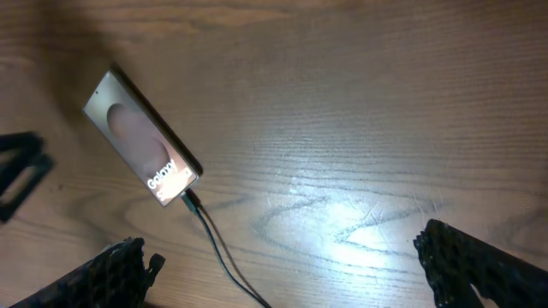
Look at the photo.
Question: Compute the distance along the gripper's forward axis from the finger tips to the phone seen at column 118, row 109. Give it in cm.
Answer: 24.4 cm

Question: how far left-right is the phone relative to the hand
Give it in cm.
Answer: left 18.2 cm

